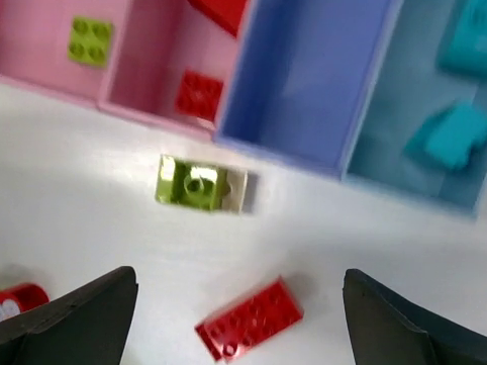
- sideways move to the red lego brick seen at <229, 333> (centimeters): 1.1 to the left
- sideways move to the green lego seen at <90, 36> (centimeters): 11.4 to the left
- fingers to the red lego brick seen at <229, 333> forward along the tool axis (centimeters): 3.8
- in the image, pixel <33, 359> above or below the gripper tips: below
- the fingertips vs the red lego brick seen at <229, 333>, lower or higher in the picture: higher
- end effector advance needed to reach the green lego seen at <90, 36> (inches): 8.2
